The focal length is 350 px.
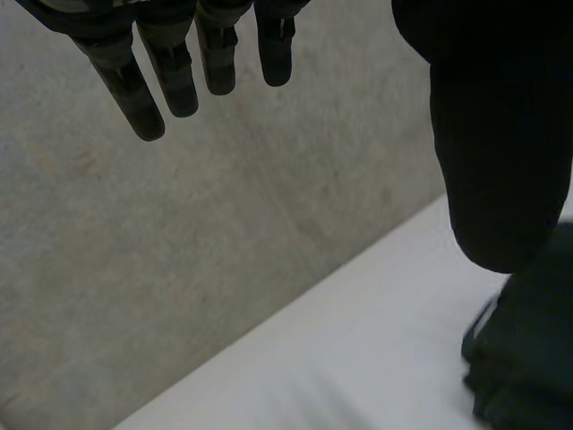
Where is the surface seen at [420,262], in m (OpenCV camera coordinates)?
(0.210, 0.070, 0.554)

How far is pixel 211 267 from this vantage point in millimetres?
643

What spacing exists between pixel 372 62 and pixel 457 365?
0.62 m

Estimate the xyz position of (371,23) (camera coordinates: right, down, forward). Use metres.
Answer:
(0.175, -0.407, 0.731)

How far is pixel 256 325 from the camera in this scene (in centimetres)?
66.8

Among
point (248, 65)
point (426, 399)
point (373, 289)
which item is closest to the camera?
point (426, 399)

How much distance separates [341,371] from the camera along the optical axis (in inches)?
16.30

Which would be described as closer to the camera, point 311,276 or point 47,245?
point 47,245

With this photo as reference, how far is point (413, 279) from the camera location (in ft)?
1.69

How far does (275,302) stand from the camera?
0.68 metres

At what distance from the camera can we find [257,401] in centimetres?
44.8

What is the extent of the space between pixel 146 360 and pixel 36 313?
0.631 ft

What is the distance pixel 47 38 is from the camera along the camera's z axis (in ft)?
1.82

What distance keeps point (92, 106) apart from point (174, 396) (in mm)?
504

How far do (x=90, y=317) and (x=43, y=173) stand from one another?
249 mm

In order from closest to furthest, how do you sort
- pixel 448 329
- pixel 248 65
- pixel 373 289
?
pixel 448 329 < pixel 373 289 < pixel 248 65

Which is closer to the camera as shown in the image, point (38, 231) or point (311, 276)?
point (38, 231)

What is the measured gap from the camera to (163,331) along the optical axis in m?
0.62

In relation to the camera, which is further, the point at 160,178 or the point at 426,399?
the point at 160,178

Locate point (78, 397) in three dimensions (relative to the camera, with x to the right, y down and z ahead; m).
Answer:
(-0.350, 0.300, 0.583)

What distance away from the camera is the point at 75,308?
1.903 ft

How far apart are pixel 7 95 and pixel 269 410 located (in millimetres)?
604

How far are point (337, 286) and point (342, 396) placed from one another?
277 mm
